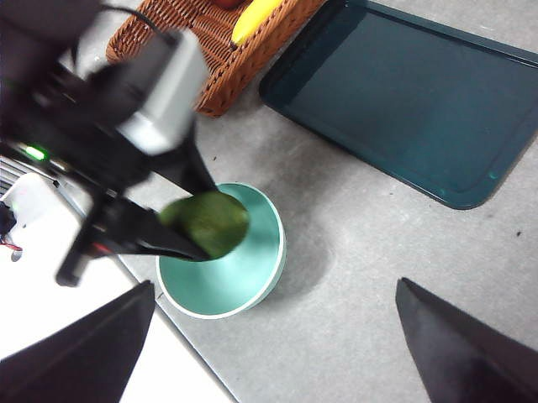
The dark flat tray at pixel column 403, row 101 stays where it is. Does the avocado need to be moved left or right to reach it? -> right
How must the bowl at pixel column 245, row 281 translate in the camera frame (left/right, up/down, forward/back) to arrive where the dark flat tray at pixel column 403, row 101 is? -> right: 0.155m, up: 0.175m and forward: 0.019m
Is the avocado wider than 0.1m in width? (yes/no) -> no
